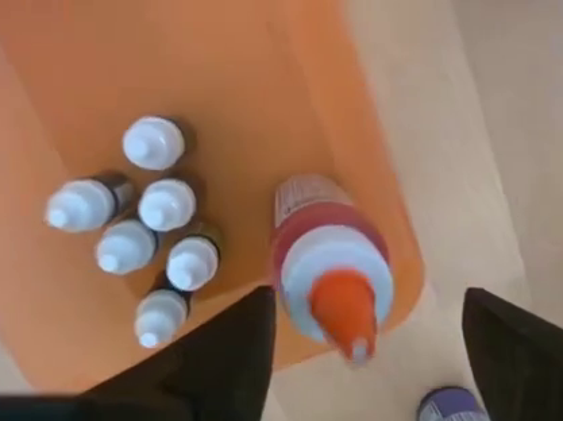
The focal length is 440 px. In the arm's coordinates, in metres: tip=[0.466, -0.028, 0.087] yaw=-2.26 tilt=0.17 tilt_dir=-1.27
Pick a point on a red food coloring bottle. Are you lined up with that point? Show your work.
Red food coloring bottle: at (323, 263)
Spot straight below the gripper: (338, 240)
Offset right in the picture ~ -0.013 m
Offset up in the picture ~ 0.016 m (measured parallel to the ground, though from here the point appears below the landing spot)
Picture right, in the arm's axes = (cos(yaw), sin(yaw)) = (cos(-2.26), sin(-2.26)) = (-0.636, -0.772)
Picture up, in the arm's axes = (-sin(yaw), cos(yaw)) = (0.772, -0.636)
Move = offset right * picture right + offset up * picture up = -0.013 * (-0.636, -0.772) + 0.016 * (0.772, -0.636) = (0.021, 0.000) m
New position = tip + move = (0.466, -0.028) + (0.021, 0.000) = (0.487, -0.028) m
Length of the move = sqrt(0.021**2 + 0.000**2) = 0.021 m
Lined up (within 0.02 m)? 0.021 >= 0.02, so no
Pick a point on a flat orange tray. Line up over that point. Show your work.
Flat orange tray: at (62, 93)
Spot straight below the gripper: (338, 240)
Offset right in the picture ~ -0.110 m
Offset up in the picture ~ 0.063 m
Picture right, in the arm's axes = (cos(yaw), sin(yaw)) = (cos(-2.26), sin(-2.26)) = (-0.636, -0.772)
Picture up, in the arm's axes = (-sin(yaw), cos(yaw)) = (0.772, -0.636)
Move = offset right * picture right + offset up * picture up = -0.110 * (-0.636, -0.772) + 0.063 * (0.772, -0.636) = (0.119, 0.045) m
New position = tip + move = (0.466, -0.028) + (0.119, 0.045) = (0.585, 0.017) m
Length of the move = sqrt(0.119**2 + 0.045**2) = 0.127 m
Lined up before the move (within 0.02 m)? 0.127 >= 0.02, so no
